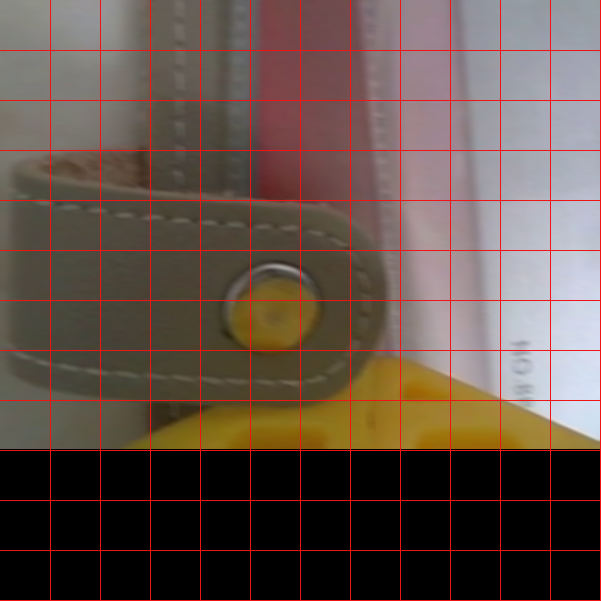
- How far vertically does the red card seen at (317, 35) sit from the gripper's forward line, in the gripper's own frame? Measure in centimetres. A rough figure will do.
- Up: 5cm.
